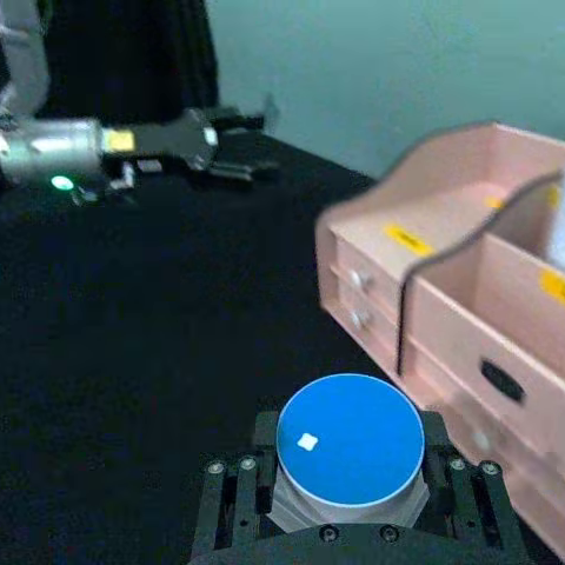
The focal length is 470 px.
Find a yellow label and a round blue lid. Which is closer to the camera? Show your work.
Yellow label: at (564, 291), depth ≈ 26.0 cm
Round blue lid: at (350, 441), depth ≈ 14.4 cm
Depths: 14.4 < 26.0
Closer: round blue lid
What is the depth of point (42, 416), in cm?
33.1
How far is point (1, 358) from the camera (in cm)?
38.6
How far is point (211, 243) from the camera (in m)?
0.538
